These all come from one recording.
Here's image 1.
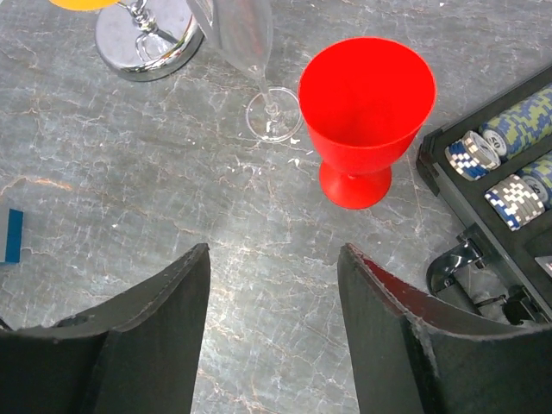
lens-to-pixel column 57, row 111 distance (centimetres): 48.2
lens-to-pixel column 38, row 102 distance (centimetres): 49.2
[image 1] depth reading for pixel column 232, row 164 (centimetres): 42.2
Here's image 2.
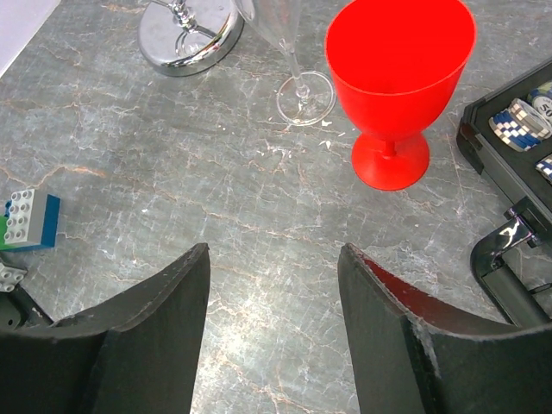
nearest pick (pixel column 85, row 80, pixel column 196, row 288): pixel column 196, row 288
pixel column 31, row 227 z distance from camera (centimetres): 42.5
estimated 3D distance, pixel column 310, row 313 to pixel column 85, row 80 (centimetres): 44.2
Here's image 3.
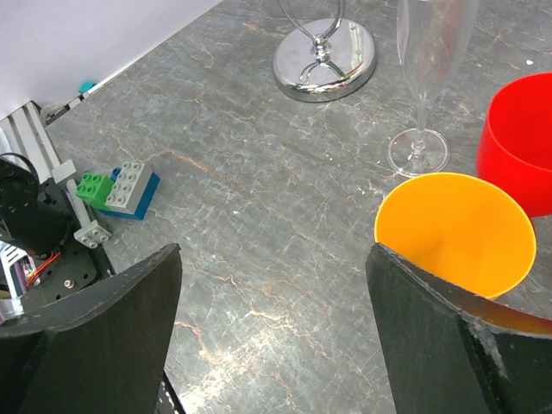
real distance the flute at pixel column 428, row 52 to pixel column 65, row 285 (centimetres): 45.3
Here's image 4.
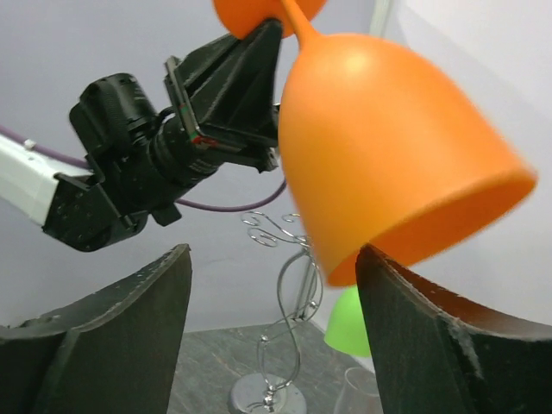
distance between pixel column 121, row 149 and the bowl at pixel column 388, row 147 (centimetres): 26.5
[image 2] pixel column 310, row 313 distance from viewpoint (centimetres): 34.7
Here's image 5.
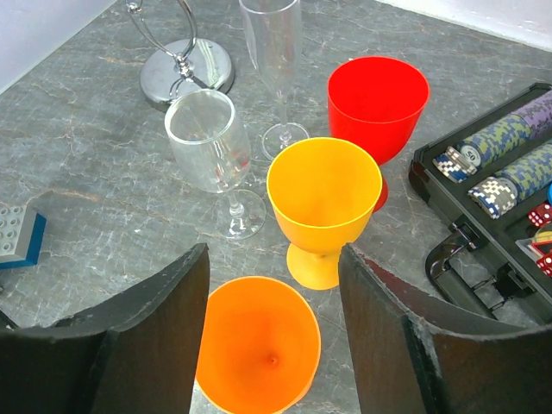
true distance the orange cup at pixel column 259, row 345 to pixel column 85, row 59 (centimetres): 57.1
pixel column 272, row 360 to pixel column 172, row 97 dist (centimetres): 39.3
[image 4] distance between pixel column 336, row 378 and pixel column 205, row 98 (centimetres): 74.1
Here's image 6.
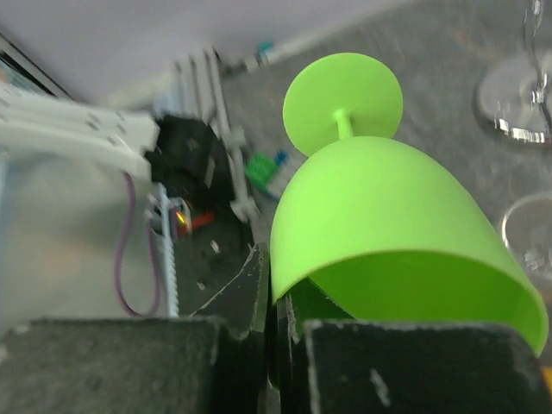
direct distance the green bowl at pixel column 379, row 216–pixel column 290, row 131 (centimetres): 13.4
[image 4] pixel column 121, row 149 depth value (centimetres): 32.3
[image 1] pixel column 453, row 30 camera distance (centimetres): 41.3
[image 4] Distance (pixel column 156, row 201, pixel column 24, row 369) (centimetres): 29.3
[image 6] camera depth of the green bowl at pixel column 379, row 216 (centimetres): 9.7
